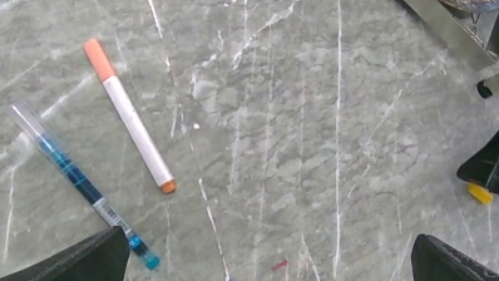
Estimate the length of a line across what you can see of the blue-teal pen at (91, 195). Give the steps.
Actual size ≈ 14.3 cm
Edge pixels: (15, 104), (152, 267)
Size in the image = sqrt((152 - 15)^2 + (267 - 104)^2) = 213 px
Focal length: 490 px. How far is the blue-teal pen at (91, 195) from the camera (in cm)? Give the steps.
Distance = focal length * actual size / size in the image = 490 * 14.3 / 213 = 32.9 cm
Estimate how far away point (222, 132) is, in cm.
40.3
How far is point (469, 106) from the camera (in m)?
0.589
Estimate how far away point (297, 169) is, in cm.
43.4
